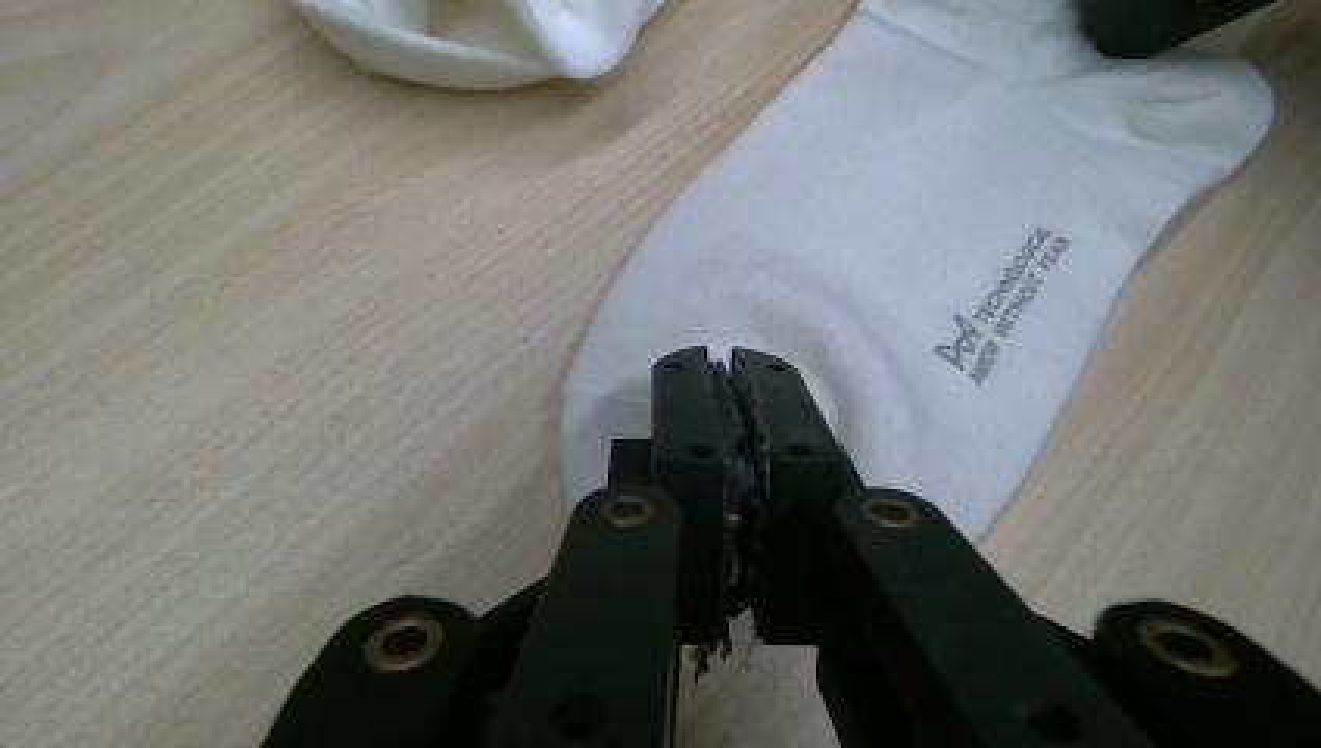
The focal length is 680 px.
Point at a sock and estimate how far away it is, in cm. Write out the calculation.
Position in the image: (901, 241)
Opposite edges: (725, 153), (1067, 392)
Size in the image = √((1067 - 725)² + (392 - 153)²) = 417 px
Actual size ≈ 8.2 cm
Distance = focal length × actual size / size in the image = 680 × 8.2 / 417 = 13.4 cm
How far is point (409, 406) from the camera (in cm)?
11.1
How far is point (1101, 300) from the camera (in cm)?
13.8
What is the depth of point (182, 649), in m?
0.094
